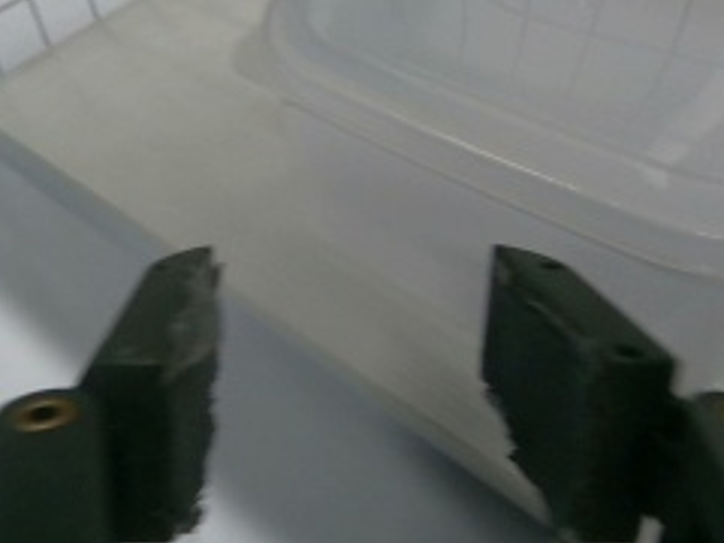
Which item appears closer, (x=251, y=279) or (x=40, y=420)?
(x=40, y=420)

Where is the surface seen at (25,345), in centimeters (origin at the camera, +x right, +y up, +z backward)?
(-9.8, -2.2, -18.3)

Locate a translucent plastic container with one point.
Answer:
(598,98)

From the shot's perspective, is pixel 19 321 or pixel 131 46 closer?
pixel 19 321

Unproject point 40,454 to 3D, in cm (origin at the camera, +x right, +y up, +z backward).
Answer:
(-3.1, -1.7, -6.0)

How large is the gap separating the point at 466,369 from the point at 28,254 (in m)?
0.14

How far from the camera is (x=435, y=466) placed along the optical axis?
16.2cm

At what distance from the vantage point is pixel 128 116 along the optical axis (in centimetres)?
22.5

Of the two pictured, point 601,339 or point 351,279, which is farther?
point 351,279

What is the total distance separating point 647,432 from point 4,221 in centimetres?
20.9

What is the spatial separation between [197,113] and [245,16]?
6.5 centimetres

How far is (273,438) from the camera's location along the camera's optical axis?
166 millimetres

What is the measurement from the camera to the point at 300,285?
177 mm

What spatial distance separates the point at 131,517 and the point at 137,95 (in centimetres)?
19.2

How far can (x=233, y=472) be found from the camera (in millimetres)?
161

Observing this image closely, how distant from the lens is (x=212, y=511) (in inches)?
6.08

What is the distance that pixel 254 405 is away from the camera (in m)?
0.17

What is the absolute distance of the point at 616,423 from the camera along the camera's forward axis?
7.7cm
